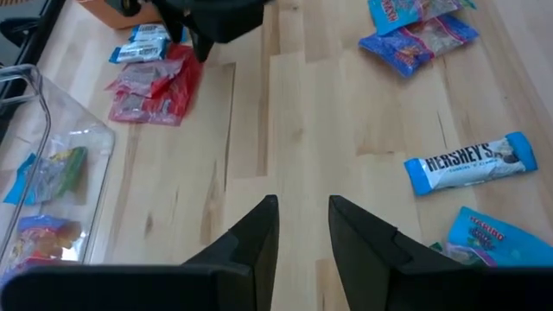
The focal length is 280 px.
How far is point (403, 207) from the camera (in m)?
0.236
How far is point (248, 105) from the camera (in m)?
0.319
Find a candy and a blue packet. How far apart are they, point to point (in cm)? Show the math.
Candy: pixel (482, 162), depth ≈ 22.4 cm
Blue packet: pixel (416, 43), depth ≈ 28.2 cm
Gap across the image ≈ 12.3 cm
Depth gap = 28.2 - 22.4 = 5.8 cm
Distance = √(gap across the image² + depth gap²) = √(12.3² + 5.8²) = 13.6 cm
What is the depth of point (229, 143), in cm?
30.5
